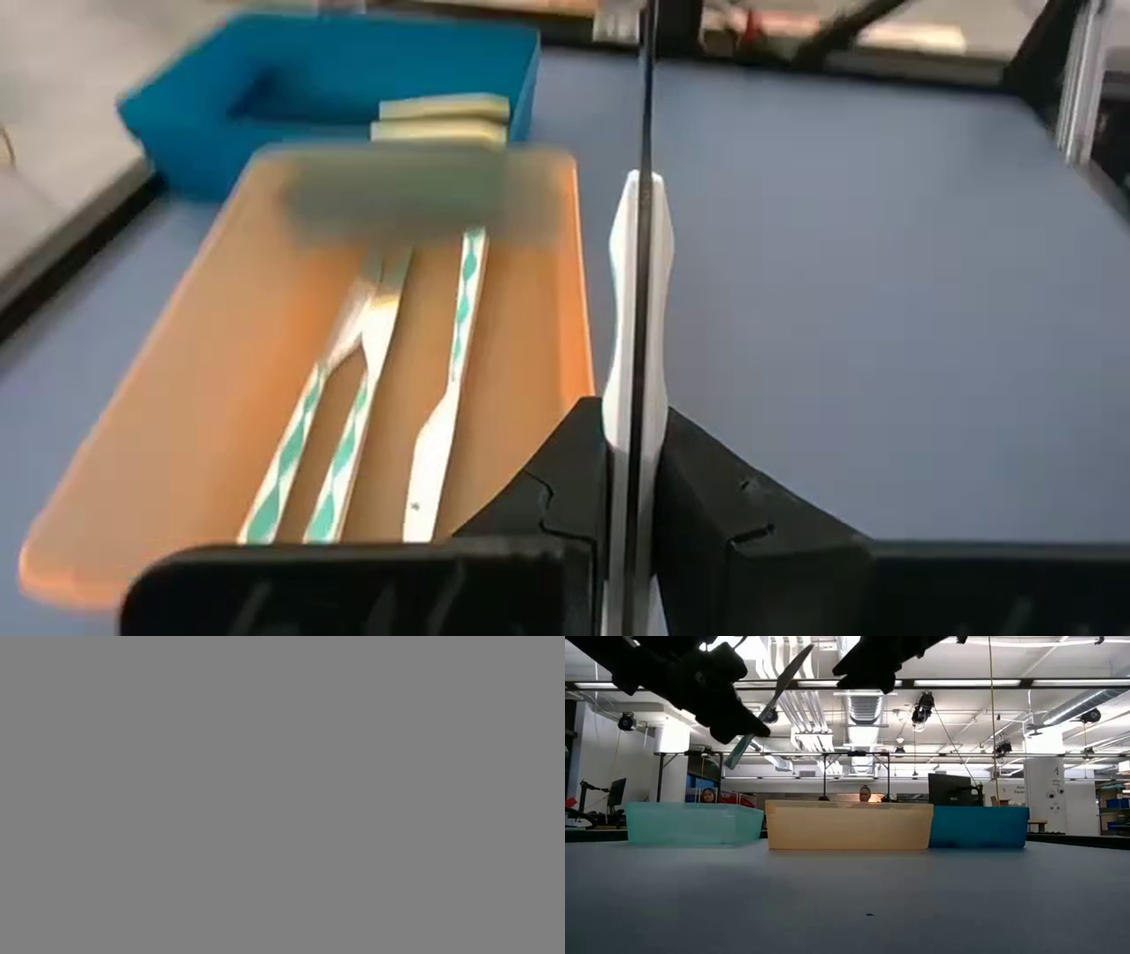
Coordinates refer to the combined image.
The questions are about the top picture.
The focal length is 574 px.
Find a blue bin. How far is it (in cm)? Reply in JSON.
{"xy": [231, 107], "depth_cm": 45.8}
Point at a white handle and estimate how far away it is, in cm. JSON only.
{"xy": [654, 375], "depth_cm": 8.4}
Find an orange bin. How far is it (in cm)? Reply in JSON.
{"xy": [196, 424], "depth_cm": 26.2}
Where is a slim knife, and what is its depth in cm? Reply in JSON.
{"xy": [641, 300], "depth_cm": 8.5}
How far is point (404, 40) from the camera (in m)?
0.473
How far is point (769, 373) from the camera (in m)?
0.326
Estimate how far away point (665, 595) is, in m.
0.081
